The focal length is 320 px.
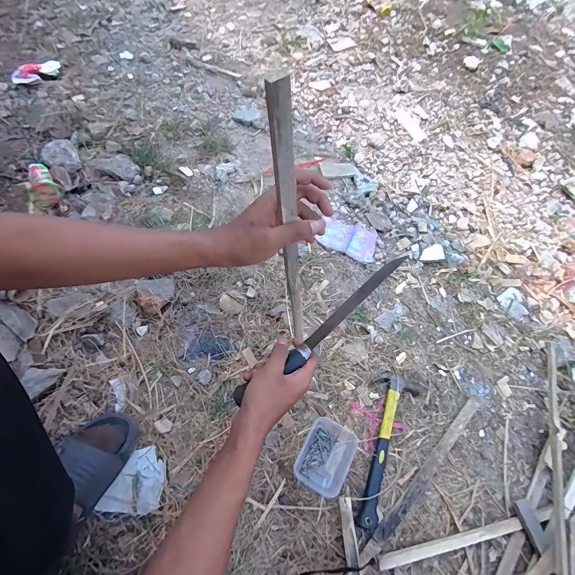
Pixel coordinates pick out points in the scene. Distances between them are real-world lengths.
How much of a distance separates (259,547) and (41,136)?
111.5cm

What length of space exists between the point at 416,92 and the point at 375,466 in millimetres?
1133

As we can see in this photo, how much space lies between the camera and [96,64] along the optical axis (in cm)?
106.1

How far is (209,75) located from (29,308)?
0.91 m

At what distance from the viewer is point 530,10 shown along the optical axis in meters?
1.30

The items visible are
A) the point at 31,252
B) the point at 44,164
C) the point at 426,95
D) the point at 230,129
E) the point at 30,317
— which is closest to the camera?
the point at 31,252

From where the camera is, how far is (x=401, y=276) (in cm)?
78.9

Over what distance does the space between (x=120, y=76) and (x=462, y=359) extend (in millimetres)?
1303

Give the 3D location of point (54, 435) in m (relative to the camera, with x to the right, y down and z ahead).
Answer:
(-0.410, 0.261, 0.557)

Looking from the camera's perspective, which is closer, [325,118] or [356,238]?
[356,238]

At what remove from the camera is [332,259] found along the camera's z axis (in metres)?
0.79

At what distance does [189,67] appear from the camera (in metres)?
1.08

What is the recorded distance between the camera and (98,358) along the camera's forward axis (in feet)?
2.08

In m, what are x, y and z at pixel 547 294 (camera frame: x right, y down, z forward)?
(0.646, 0.018, 0.786)

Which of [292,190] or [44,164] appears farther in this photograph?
[44,164]

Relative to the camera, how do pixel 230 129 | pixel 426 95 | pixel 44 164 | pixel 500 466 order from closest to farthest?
pixel 500 466 → pixel 44 164 → pixel 230 129 → pixel 426 95

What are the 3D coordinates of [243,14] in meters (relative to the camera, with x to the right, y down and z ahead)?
(-0.173, -1.081, 1.253)

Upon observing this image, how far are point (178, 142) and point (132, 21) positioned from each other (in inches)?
27.37

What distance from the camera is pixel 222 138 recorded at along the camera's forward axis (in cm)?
92.9

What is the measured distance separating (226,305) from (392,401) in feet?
1.28

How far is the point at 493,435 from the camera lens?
0.62 meters

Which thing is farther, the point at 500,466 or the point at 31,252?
the point at 500,466

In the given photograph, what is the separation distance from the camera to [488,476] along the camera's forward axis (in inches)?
22.63
